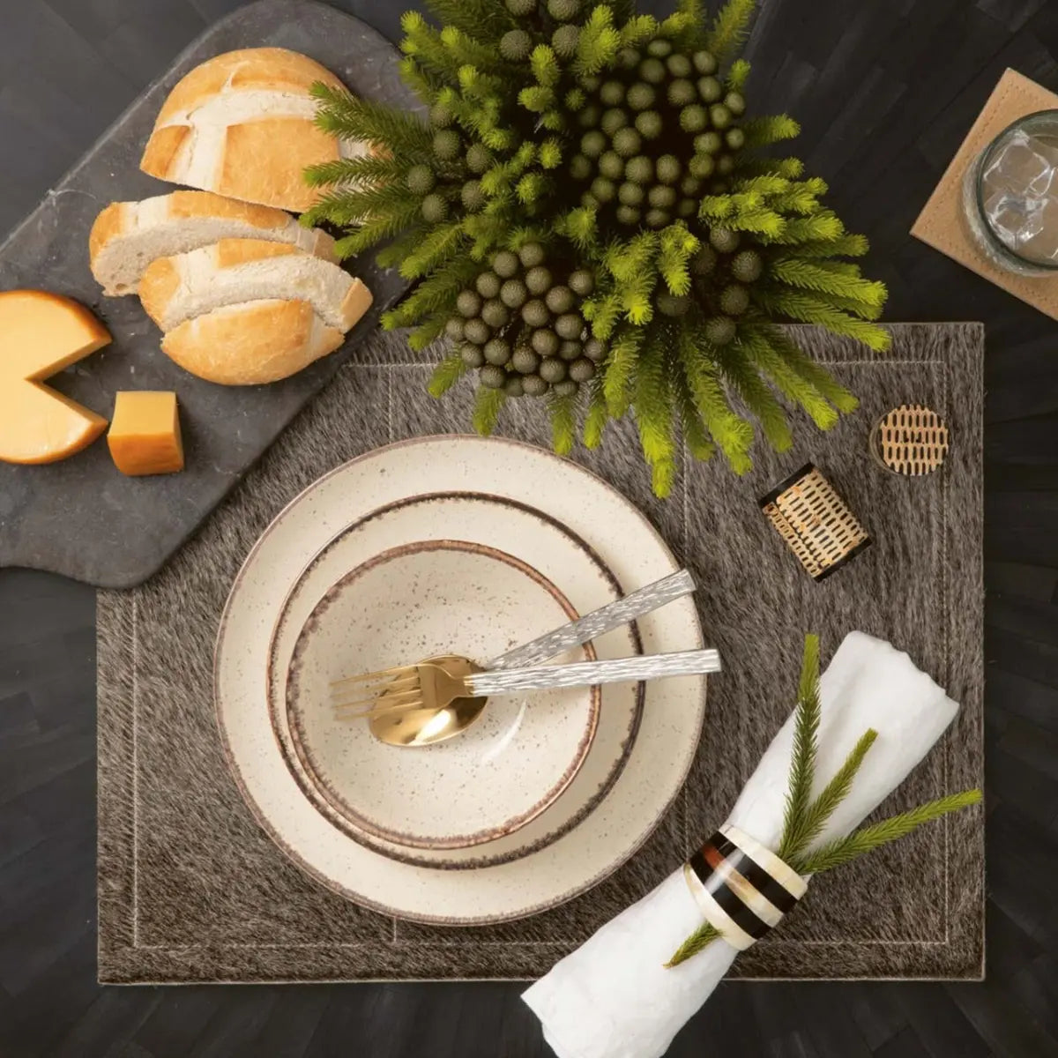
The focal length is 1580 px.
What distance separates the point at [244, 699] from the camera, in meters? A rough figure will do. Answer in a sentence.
Looking through the camera, the point at [244, 699] is about 0.88 m away.
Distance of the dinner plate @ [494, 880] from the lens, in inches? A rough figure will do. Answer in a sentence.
Looking through the camera, the dinner plate @ [494, 880] is about 35 in away.
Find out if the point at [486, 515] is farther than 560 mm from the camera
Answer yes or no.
Yes
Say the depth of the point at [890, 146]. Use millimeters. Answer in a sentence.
The point at [890, 146] is at a depth of 963 mm.
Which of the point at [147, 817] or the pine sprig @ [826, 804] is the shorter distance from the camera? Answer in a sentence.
Between the point at [147, 817] and the pine sprig @ [826, 804], the one that comes first in depth is the pine sprig @ [826, 804].
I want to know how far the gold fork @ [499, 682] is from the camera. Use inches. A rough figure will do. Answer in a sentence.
The distance between the lens and the gold fork @ [499, 682] is 33 in.
